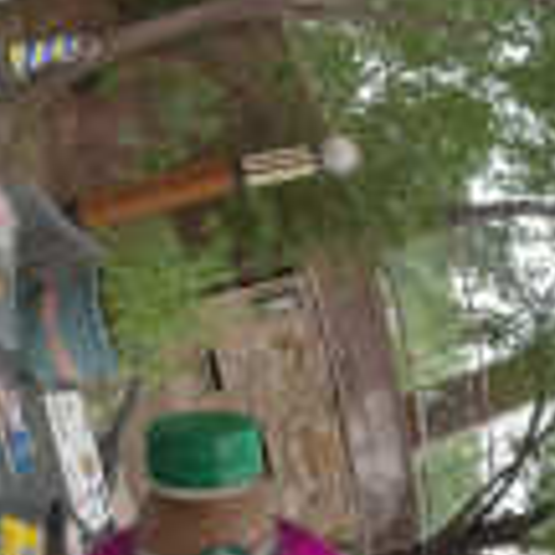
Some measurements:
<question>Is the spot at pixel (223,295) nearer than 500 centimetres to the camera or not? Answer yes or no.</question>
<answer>Yes.</answer>
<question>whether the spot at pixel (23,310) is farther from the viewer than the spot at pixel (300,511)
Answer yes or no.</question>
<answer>No.</answer>
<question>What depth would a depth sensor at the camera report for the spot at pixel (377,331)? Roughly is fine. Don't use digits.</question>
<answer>Three hundred fifty-four centimetres.</answer>
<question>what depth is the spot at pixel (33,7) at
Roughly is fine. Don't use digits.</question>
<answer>Three hundred five centimetres.</answer>
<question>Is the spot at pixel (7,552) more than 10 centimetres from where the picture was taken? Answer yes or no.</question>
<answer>Yes.</answer>
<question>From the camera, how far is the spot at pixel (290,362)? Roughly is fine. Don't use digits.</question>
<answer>Three hundred thirty-eight centimetres.</answer>
